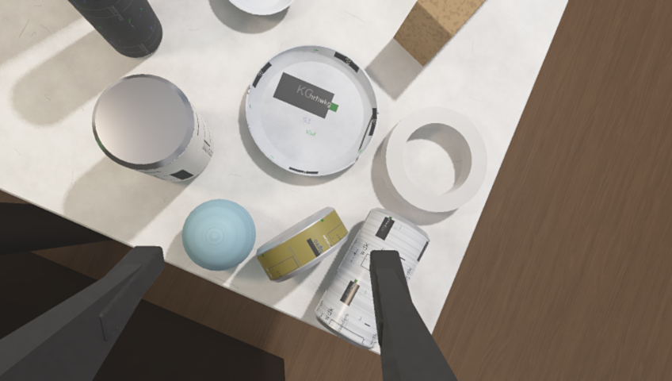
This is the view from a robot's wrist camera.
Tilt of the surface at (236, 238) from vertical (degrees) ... 56
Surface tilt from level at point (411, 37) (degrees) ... 90
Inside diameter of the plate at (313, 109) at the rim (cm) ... 13.4
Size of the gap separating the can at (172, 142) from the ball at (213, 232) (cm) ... 3.1
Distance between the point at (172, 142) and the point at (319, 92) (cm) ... 18.0
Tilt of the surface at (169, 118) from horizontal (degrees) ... 0
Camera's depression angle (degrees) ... 81
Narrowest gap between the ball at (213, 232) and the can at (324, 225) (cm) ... 0.5
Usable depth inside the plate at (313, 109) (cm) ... 1.3
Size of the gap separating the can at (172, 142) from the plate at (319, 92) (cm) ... 3.7
